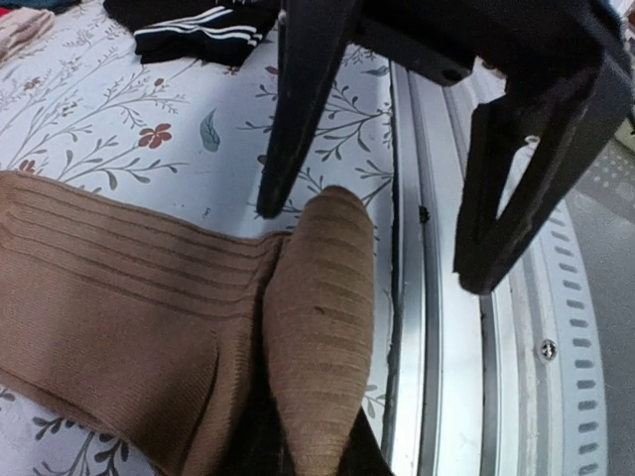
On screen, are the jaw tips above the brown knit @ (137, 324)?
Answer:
No.
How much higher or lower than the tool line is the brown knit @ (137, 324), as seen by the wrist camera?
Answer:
Target offset 18 millimetres up.
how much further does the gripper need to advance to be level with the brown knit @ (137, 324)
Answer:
12 millimetres.
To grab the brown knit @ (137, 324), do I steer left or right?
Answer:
left
